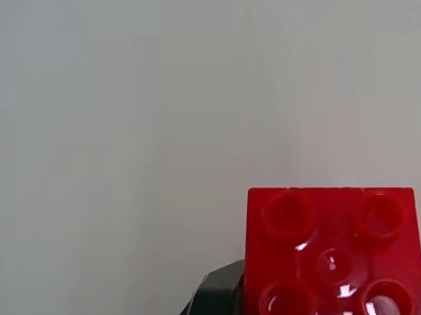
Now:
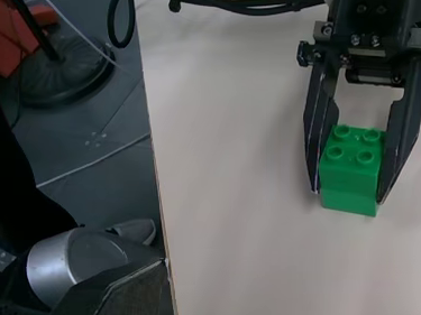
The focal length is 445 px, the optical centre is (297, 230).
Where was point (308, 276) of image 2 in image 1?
out of view
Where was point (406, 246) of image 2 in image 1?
out of view
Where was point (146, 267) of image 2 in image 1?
on the gripper
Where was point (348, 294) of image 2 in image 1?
out of view
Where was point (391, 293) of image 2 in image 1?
out of view
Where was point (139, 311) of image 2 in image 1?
on the gripper
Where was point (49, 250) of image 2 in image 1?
out of view
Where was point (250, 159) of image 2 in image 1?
out of view
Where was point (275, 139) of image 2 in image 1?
out of view
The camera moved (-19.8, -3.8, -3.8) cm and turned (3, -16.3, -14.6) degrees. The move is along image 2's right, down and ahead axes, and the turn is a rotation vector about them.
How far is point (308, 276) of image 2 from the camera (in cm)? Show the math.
In image 1: out of view, so can't triangulate
Estimated depth ≈ 22.8 cm
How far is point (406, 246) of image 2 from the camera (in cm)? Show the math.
In image 1: out of view, so can't triangulate
Estimated depth ≈ 22.9 cm
